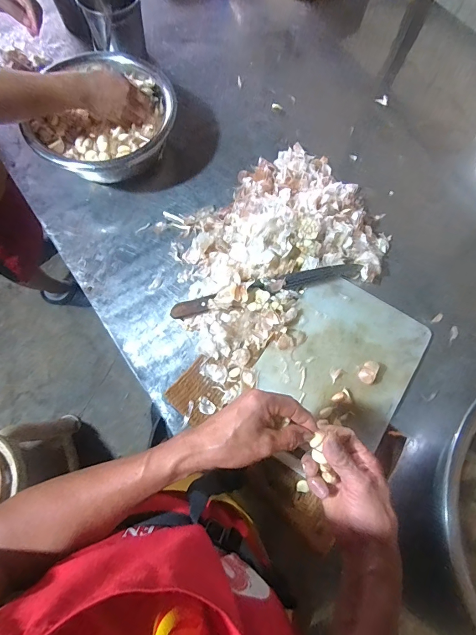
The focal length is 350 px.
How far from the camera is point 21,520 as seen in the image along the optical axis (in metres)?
0.330

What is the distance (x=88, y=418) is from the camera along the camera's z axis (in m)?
1.316

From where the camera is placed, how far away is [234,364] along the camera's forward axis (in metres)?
0.614

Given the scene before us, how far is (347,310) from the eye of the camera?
2.127 feet

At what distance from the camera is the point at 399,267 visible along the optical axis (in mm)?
707

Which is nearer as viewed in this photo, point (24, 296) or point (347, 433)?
point (347, 433)

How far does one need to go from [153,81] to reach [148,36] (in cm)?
28.5

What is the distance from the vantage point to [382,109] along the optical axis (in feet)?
2.778

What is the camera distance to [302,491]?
0.551 meters

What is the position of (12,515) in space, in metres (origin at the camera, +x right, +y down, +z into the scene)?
(-0.213, 0.187, 0.333)

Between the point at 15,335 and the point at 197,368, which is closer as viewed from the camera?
the point at 197,368

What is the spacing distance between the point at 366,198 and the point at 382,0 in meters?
0.800

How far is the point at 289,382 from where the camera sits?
0.601 m

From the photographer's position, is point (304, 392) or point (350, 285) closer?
point (304, 392)

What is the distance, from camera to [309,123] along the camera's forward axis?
0.816 meters

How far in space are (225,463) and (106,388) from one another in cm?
112.0

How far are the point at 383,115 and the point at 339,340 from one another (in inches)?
23.13

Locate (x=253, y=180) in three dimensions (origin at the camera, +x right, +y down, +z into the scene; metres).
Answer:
(0.032, -0.280, 0.719)

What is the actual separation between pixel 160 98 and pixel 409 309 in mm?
645

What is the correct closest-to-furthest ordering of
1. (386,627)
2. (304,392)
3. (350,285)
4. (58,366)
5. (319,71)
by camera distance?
(386,627), (304,392), (350,285), (319,71), (58,366)

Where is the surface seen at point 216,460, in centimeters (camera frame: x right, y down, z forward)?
(-2.2, 14.7, 36.0)

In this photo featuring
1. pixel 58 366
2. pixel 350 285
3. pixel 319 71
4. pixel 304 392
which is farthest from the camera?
pixel 58 366

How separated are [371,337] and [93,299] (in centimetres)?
51.0
